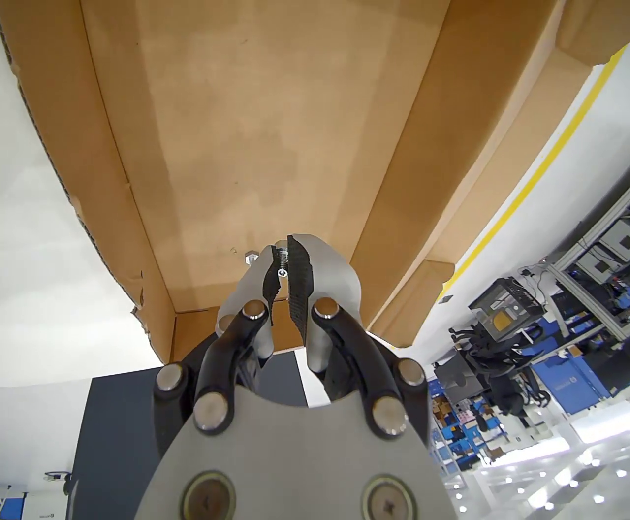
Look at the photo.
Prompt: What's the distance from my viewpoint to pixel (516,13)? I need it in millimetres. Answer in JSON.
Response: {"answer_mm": 106}

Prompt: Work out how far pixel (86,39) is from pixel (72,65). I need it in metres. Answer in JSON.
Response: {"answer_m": 0.024}

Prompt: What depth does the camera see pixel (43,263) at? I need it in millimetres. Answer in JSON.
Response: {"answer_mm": 183}

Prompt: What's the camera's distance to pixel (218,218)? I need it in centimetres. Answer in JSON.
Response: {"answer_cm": 19.6}

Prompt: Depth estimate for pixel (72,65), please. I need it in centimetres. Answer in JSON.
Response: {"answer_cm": 9.5}

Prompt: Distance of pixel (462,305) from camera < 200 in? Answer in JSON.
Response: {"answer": true}

